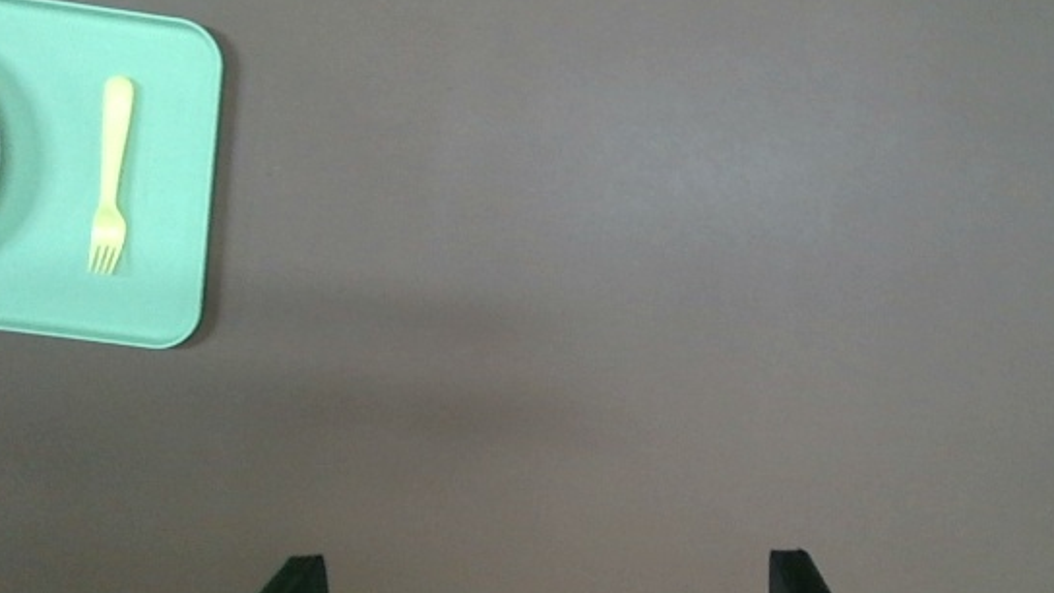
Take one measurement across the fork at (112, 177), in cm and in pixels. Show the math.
Physical size ≈ 16.1 cm
Endpoints: (104, 274), (122, 75)
Size in the image = √((122 − 104)² + (274 − 75)²) = 200 px
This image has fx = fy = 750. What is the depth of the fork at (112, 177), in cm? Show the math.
Distance = focal length × physical size ÷ size in the image = 750 × 16.1 ÷ 200 = 60.4 cm
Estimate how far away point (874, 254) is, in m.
0.63
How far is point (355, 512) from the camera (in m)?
0.64
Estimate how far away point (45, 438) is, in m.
0.62
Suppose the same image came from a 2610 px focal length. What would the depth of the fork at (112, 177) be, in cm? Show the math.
Distance = focal length × physical size ÷ size in the image = 2610 × 16.1 ÷ 200 = 210.1 cm
